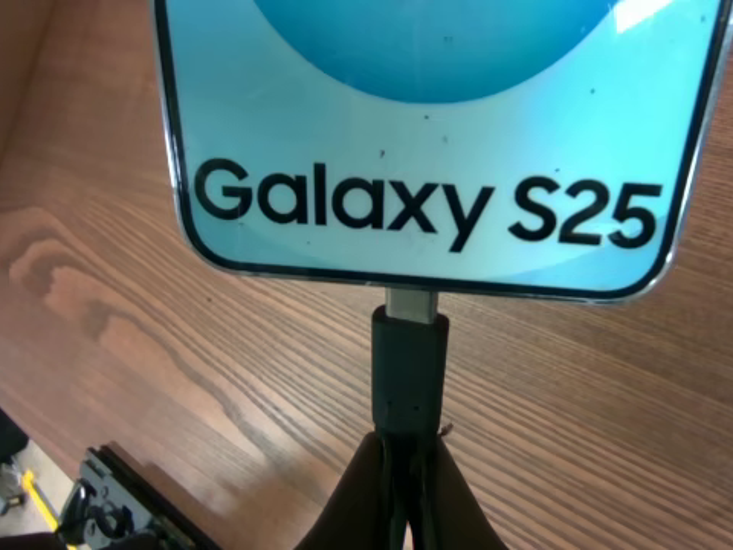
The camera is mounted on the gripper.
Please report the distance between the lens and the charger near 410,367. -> 83 mm.
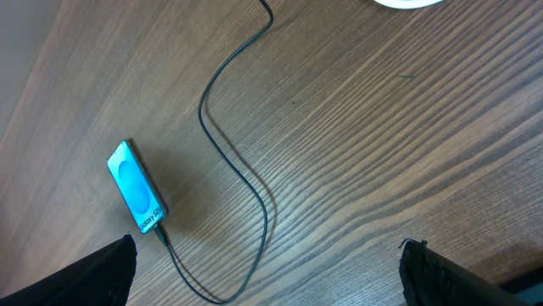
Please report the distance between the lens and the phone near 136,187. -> 436 mm.
